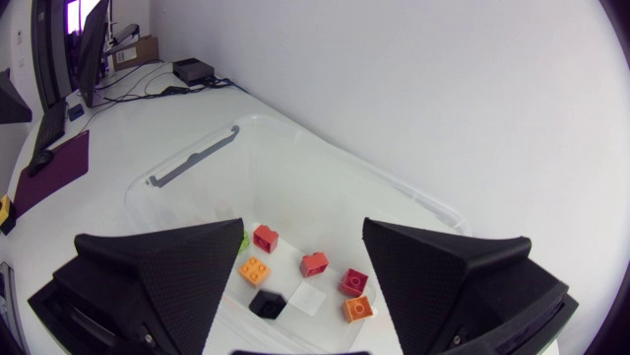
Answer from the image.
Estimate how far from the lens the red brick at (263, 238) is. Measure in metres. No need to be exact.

0.30 metres.

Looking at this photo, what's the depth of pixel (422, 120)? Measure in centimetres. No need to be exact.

38 centimetres.

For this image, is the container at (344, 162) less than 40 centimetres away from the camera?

Yes.

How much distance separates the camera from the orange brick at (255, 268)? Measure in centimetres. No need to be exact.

27 centimetres.

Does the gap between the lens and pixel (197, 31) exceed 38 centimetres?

Yes.

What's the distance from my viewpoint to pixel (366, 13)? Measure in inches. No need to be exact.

14 inches.

